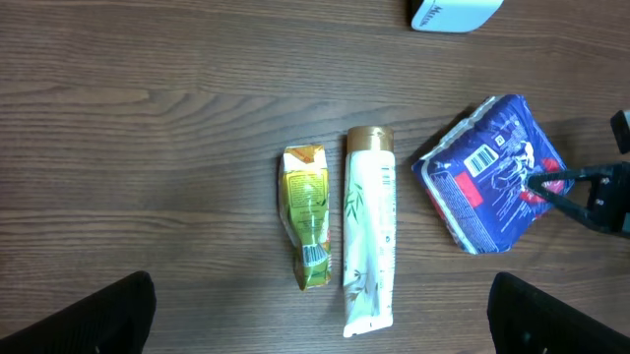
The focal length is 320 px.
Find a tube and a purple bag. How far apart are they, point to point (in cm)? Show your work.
Tube: pixel (370, 160), depth ~ 31.0 cm
Purple bag: pixel (495, 148), depth ~ 31.6 cm
Offset across the image ~ 12.6 cm
Depth offset = 31.6 - 31.0 = 0.6 cm
Total distance = sqrt(offset across the image**2 + depth offset**2) = sqrt(12.6**2 + 0.6**2) = 12.6 cm
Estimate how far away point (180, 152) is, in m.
0.327
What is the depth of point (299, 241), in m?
0.287
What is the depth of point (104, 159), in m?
0.314
